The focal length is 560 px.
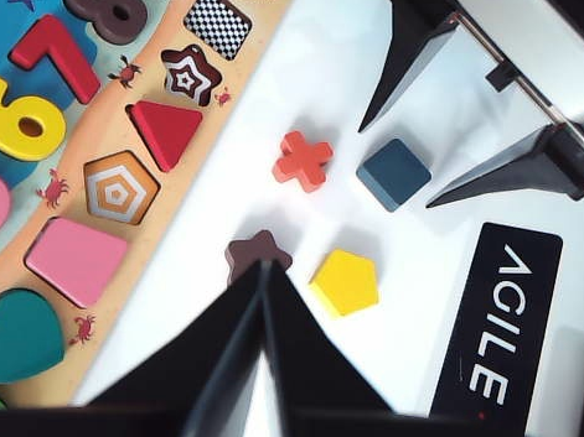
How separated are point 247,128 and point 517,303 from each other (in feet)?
0.69

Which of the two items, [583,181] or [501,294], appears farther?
[501,294]

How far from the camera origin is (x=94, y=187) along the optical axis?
10.11 inches

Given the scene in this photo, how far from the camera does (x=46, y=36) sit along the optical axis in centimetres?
25.2

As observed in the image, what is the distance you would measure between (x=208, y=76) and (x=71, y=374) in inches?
6.38

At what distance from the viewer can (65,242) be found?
0.795 ft

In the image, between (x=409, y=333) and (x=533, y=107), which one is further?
(x=533, y=107)

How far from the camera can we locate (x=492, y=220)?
1.258ft

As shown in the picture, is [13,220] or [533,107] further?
[533,107]

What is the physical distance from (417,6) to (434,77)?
13.6cm

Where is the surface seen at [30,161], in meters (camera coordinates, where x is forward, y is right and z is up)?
(0.242, -0.112, 0.025)

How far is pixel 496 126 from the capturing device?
0.38 meters

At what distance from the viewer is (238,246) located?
284 mm

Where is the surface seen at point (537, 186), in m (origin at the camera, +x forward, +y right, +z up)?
(0.258, 0.113, 0.015)

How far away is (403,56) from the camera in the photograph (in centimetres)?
26.6

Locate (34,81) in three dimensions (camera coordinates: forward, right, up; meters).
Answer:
(0.249, -0.114, 0.061)

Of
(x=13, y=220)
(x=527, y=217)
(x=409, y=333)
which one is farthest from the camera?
(x=527, y=217)

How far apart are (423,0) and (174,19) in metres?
0.13

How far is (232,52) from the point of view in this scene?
31.3 cm

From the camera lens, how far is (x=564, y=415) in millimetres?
355

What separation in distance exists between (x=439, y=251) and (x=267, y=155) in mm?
118

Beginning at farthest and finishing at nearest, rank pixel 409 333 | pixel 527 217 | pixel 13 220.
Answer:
1. pixel 527 217
2. pixel 409 333
3. pixel 13 220

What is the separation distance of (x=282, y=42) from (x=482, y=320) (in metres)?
0.22
